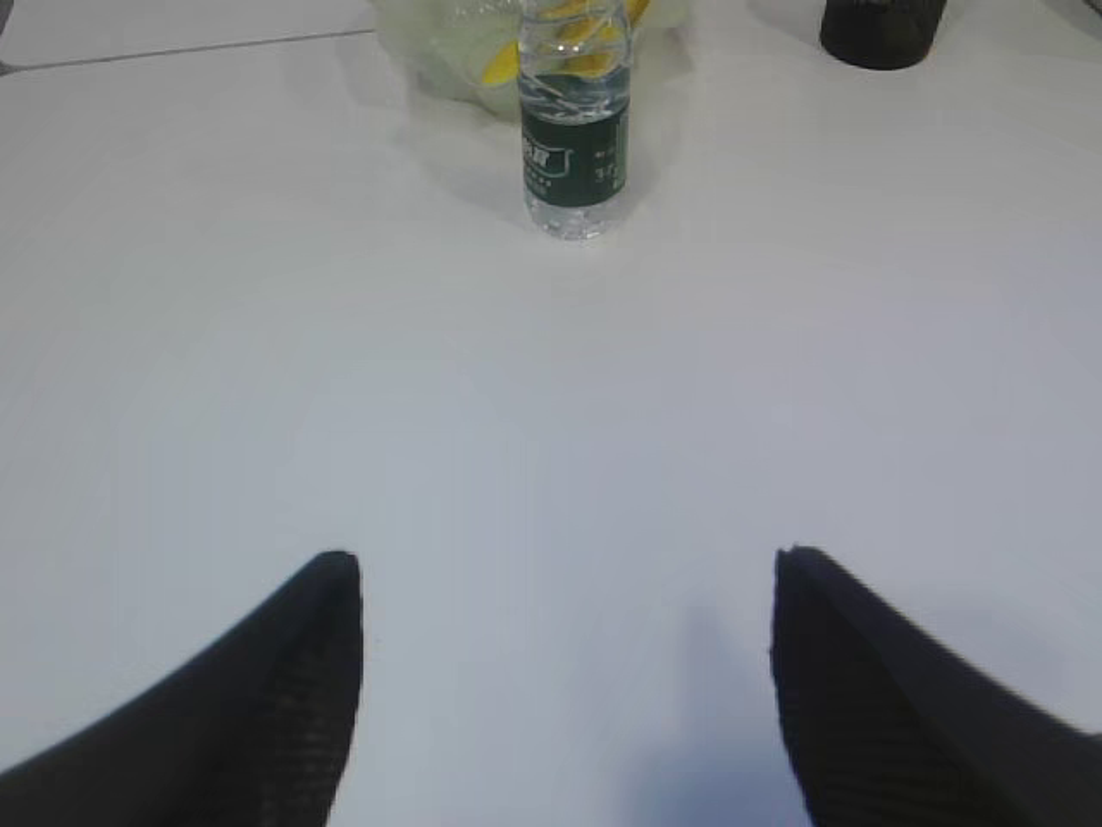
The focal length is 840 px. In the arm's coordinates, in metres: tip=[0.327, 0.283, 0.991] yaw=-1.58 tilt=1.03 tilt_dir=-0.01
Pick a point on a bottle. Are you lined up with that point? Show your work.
Bottle: at (575, 42)
Where the gripper would land if lowered vertically: below the image
Gap right in the image ≈ 0.006 m
Gap up in the image ≈ 0.332 m
Image right, in the arm's axes = (cos(yaw), sin(yaw)) = (cos(-1.58), sin(-1.58)) = (-0.009, -1.000)
Image up, in the arm's axes = (-sin(yaw), cos(yaw)) = (1.000, -0.009)
Move = gap right * image right + gap up * image up = 0.006 * (-0.009, -1.000) + 0.332 * (1.000, -0.009) = (0.332, -0.009) m
Target = tip + move = (0.327, 0.283) + (0.332, -0.009) = (0.659, 0.274) m
Length of the move = sqrt(0.332^2 + (-0.009)^2) = 0.332 m
Lined up (within 0.02 m)? 0.332 >= 0.02, so no
